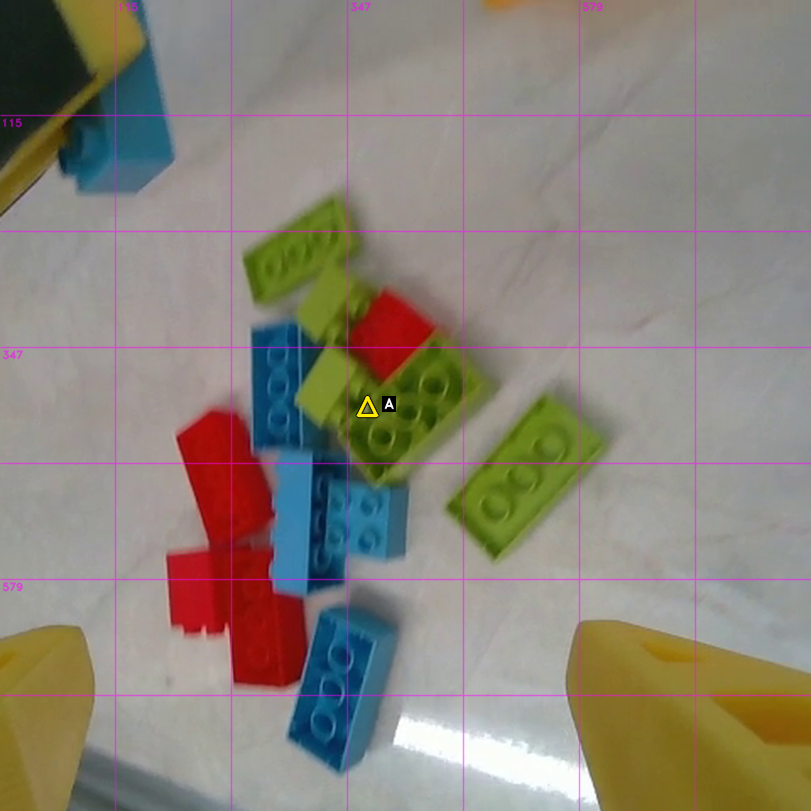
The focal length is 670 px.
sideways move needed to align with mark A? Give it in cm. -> Right 2.0cm
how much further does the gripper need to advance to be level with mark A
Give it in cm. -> 19.5cm
